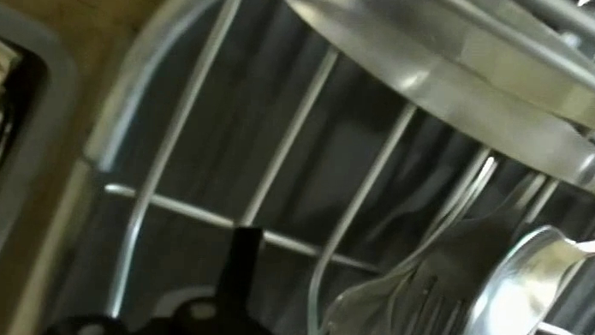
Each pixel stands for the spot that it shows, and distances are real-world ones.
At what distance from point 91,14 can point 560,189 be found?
0.545ft

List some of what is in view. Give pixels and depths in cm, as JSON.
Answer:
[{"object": "fork", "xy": [431, 321], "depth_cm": 20.5}, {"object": "spoon", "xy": [518, 305], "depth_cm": 20.1}, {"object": "long shiny knife", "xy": [495, 121], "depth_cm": 18.4}]

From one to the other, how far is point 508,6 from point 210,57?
8.1cm

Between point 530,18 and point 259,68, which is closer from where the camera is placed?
point 530,18

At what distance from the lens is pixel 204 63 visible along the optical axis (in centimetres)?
17.3

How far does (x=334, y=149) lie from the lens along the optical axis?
0.214m

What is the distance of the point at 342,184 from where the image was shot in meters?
0.218

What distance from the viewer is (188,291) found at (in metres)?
0.221

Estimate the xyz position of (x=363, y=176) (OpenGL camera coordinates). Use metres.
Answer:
(0.023, -0.003, -0.218)

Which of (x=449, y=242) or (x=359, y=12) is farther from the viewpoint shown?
(x=449, y=242)

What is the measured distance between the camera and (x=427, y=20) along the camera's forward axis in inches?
6.61

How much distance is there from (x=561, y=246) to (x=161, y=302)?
139 millimetres

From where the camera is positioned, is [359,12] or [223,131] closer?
[359,12]

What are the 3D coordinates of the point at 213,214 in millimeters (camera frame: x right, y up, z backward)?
(-27, -15, -200)

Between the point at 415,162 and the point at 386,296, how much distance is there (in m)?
0.049

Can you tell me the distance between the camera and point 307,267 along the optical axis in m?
0.218

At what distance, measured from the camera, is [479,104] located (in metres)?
0.181

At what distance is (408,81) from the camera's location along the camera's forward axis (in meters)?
0.174
